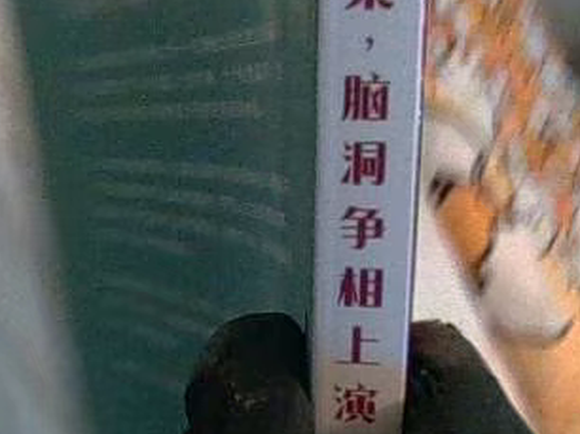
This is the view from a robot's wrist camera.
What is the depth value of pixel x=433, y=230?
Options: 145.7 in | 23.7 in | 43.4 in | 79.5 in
23.7 in
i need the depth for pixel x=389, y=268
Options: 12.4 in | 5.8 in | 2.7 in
2.7 in
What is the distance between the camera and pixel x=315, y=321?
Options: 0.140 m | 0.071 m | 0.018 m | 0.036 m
0.071 m
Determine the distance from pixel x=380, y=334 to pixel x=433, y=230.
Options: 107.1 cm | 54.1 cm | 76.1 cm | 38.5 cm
54.1 cm
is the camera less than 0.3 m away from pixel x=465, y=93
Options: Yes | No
No
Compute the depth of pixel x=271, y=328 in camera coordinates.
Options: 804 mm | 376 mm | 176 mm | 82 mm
82 mm
